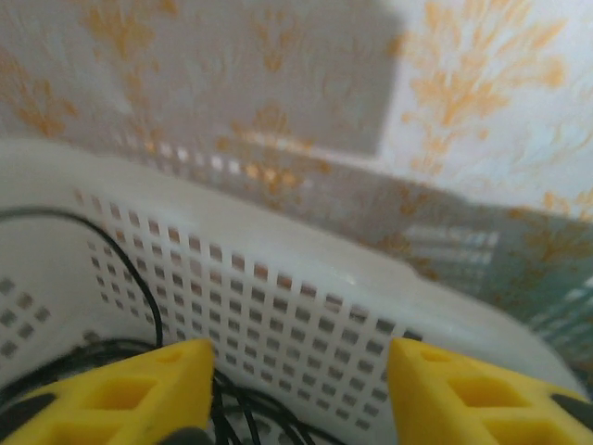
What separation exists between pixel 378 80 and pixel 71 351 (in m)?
0.205

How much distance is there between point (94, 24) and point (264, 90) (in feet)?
0.258

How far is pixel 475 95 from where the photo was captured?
13.2 centimetres

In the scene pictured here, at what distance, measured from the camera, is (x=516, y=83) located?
0.411 feet

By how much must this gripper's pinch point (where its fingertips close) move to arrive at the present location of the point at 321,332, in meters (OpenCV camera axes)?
(0.008, 0.011, 0.055)

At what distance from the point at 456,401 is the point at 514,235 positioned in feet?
0.455

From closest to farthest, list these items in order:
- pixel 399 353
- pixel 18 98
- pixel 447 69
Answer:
pixel 399 353 < pixel 447 69 < pixel 18 98

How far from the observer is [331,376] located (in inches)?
6.37

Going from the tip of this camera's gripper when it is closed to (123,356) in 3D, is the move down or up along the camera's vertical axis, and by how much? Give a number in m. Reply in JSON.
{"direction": "down", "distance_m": 0.039}

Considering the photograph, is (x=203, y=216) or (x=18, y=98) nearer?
(x=203, y=216)

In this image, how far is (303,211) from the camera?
20.0 cm

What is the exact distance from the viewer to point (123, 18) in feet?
0.485

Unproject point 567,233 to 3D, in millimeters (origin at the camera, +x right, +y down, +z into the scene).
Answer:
(123, 6, 165)

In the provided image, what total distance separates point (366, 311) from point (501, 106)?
0.090 metres

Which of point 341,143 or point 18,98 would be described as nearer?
point 341,143

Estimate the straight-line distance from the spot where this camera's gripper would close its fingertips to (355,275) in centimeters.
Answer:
4.3

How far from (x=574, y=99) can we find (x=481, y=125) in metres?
0.030

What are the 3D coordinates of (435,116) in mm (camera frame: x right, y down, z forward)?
(54, -41, 142)

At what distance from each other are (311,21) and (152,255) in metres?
0.120

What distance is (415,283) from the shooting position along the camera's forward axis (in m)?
0.127

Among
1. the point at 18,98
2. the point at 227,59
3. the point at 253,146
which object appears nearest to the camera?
the point at 227,59

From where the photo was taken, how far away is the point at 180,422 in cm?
7.1

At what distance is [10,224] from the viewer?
16.5 cm

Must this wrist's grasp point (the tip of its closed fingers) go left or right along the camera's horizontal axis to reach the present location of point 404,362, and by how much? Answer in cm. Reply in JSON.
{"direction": "right", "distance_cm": 2.3}

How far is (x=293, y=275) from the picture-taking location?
0.450 feet

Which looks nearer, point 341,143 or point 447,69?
point 447,69

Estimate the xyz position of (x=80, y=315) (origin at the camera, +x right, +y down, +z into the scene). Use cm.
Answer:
(-12.5, 5.5, 20.4)
